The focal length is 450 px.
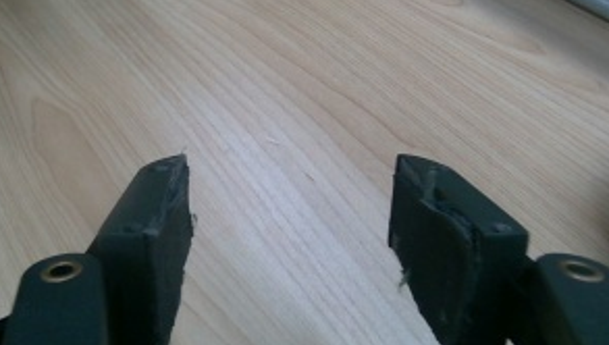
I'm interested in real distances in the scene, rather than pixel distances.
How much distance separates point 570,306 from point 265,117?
17.2cm

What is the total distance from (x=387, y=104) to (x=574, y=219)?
0.303 ft

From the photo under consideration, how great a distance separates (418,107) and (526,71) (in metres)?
0.06

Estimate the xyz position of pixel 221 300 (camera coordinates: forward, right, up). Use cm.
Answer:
(17.7, -3.3, -5.0)

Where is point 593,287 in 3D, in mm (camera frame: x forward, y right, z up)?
(70, 41, -17)

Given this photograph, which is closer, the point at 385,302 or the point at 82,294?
the point at 82,294

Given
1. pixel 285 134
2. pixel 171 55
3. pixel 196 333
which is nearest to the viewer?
pixel 196 333

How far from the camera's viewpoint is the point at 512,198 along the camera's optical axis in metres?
0.20

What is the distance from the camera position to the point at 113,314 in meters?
0.07

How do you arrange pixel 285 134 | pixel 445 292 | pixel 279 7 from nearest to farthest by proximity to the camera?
pixel 445 292
pixel 285 134
pixel 279 7

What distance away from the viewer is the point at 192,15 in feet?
0.85

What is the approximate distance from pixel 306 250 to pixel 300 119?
6.7cm

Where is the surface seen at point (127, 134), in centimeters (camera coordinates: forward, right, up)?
(21.6, -8.8, 1.9)

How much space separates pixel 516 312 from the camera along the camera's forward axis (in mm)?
79

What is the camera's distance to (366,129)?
0.722 feet

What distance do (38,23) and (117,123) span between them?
0.10m

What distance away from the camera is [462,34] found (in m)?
0.25

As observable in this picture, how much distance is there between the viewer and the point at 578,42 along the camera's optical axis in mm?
251

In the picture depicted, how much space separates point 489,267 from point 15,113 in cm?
23.6

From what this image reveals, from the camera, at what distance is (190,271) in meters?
0.18

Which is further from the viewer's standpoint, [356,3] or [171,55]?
[356,3]

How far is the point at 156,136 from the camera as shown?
0.706 ft

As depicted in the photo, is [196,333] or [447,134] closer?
[196,333]
